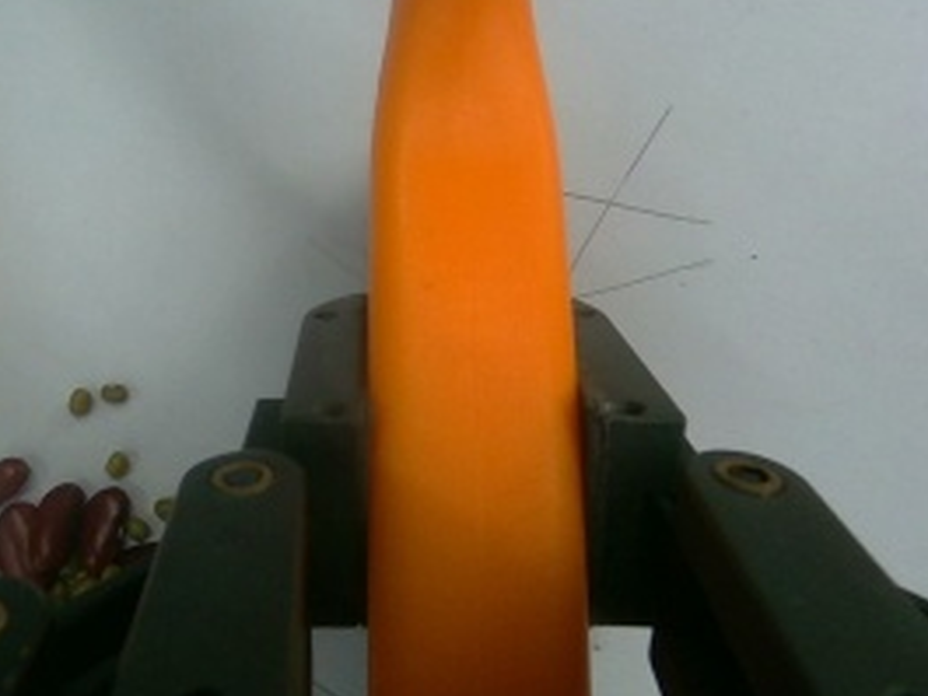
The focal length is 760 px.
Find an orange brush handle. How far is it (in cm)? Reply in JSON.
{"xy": [478, 610], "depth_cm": 7.4}
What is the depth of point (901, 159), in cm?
17.4
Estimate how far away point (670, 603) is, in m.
0.074
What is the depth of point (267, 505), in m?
0.067
